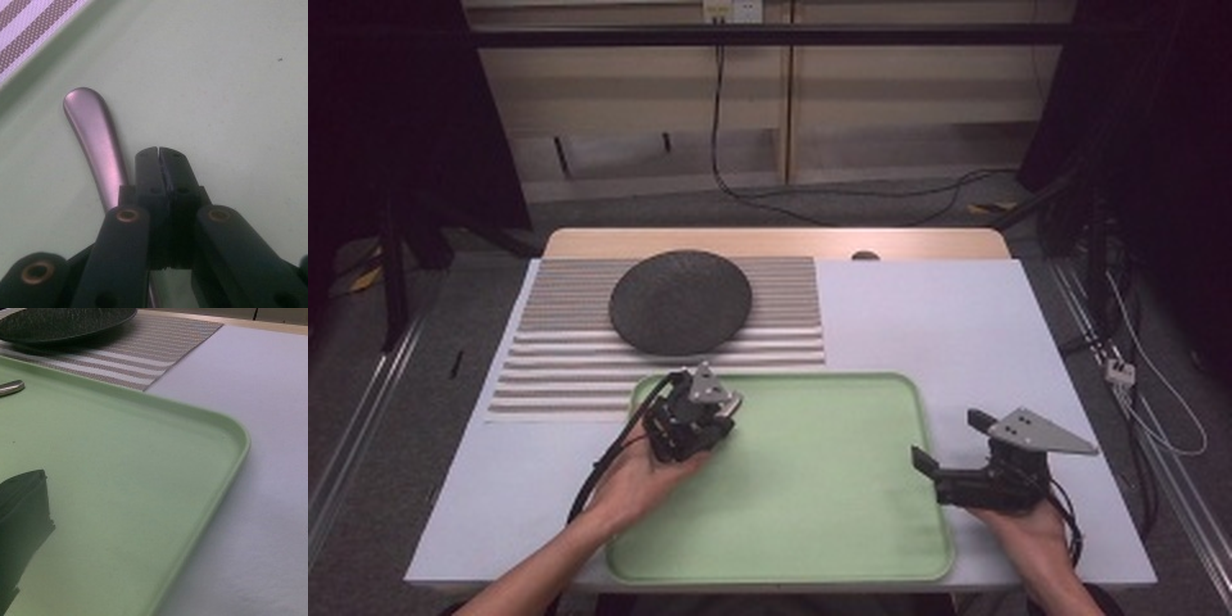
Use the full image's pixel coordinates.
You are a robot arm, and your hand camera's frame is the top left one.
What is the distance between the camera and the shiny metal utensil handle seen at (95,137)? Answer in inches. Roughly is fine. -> 5 inches
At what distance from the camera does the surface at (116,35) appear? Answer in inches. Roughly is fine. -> 6 inches
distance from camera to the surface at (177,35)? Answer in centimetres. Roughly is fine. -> 14 centimetres
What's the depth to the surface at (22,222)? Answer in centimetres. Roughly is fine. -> 11 centimetres
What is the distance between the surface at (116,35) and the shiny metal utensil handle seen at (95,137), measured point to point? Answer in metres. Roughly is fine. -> 0.06 metres
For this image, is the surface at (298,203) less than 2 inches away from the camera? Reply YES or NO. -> NO
